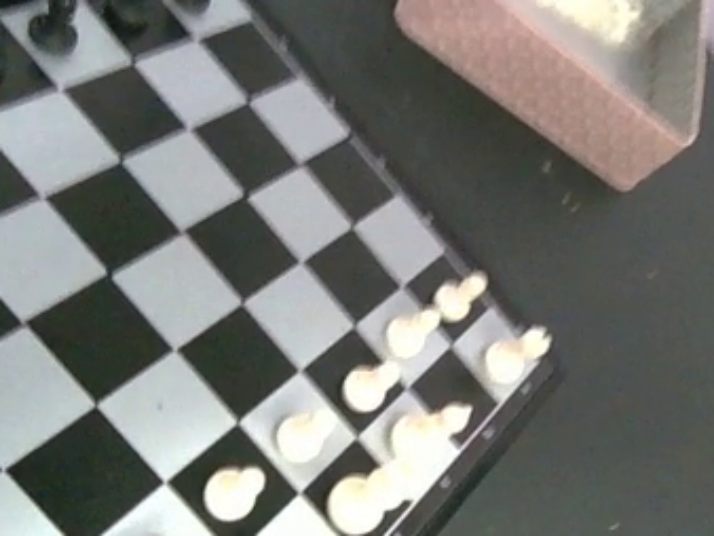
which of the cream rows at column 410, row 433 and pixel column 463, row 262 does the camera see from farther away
That's pixel column 463, row 262.
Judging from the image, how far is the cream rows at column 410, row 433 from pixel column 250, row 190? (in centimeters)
The distance is about 11.0 centimeters.
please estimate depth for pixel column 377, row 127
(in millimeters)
Maybe 398 millimeters.
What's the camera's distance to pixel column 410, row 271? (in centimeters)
The camera is 34.7 centimeters from pixel column 410, row 271.
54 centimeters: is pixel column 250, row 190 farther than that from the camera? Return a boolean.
False
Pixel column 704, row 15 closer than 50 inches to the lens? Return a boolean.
True
